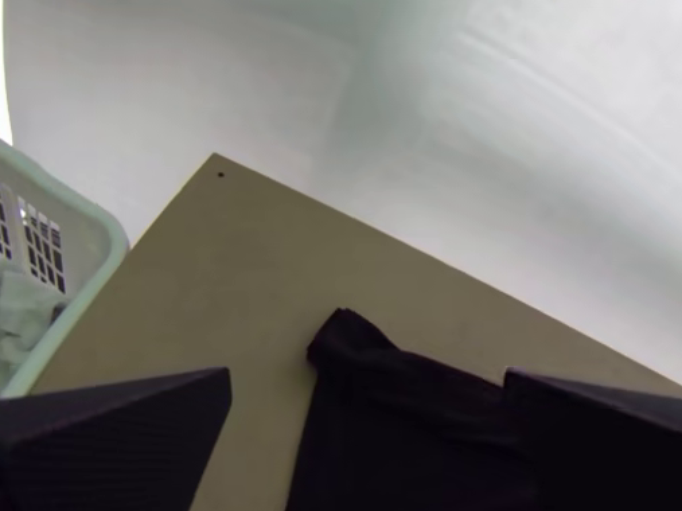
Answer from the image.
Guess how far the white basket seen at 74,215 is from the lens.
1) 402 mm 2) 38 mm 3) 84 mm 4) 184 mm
1) 402 mm
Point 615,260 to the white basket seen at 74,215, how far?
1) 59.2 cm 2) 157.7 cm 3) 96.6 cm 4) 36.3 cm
1) 59.2 cm
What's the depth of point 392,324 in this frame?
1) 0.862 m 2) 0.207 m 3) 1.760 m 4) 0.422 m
4) 0.422 m
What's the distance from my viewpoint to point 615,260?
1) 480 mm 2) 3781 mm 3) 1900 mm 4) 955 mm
1) 480 mm
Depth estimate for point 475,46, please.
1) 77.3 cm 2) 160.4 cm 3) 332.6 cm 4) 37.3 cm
4) 37.3 cm
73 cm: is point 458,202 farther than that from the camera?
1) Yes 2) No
2) No
